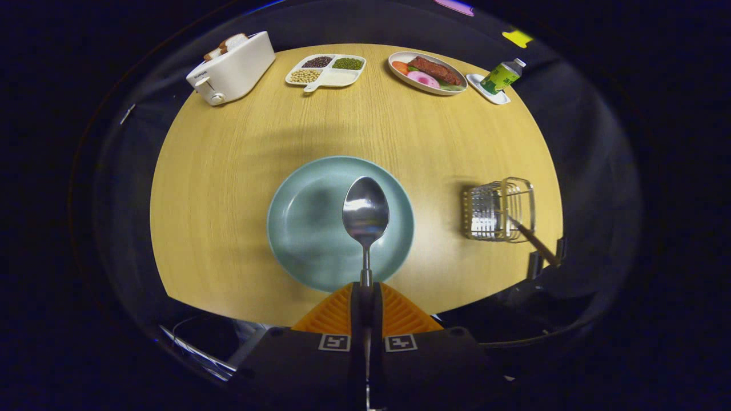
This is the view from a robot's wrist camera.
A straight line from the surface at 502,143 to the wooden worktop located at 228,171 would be 57.9 centimeters long.
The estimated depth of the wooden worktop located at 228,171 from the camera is 25.8 centimeters.
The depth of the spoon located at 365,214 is 15.8 centimeters.
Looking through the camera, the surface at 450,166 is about 31.0 centimeters away.
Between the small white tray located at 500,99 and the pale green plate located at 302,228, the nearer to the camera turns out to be the pale green plate.
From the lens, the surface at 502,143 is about 33.0 centimeters away.
